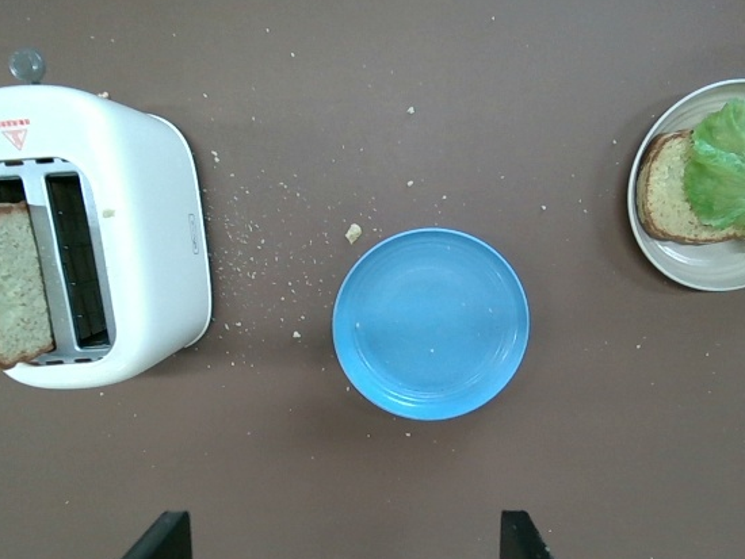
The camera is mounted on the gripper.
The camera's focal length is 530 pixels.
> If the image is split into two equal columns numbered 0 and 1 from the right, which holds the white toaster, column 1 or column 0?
column 1
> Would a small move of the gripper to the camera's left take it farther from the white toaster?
no
